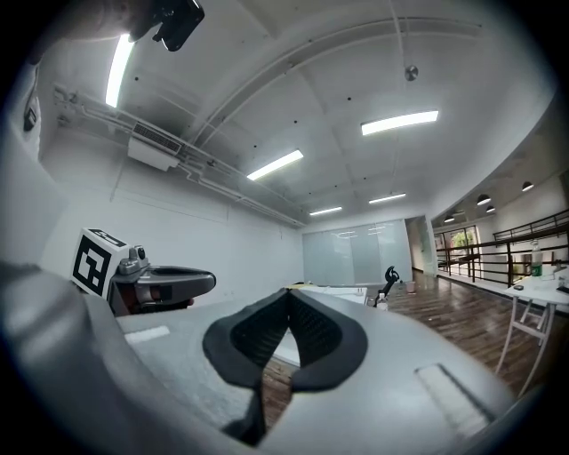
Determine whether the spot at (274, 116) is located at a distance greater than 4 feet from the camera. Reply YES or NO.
YES
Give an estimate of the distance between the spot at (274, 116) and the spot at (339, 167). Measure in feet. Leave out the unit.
7.5
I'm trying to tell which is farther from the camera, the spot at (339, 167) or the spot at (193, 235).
spot at (339, 167)
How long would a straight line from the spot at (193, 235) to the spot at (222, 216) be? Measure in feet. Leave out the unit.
2.9
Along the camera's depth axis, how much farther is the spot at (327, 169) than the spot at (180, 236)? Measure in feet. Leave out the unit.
4.2
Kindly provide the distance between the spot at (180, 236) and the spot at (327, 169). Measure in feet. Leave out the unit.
13.2
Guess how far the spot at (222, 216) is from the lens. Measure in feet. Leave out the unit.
10.6
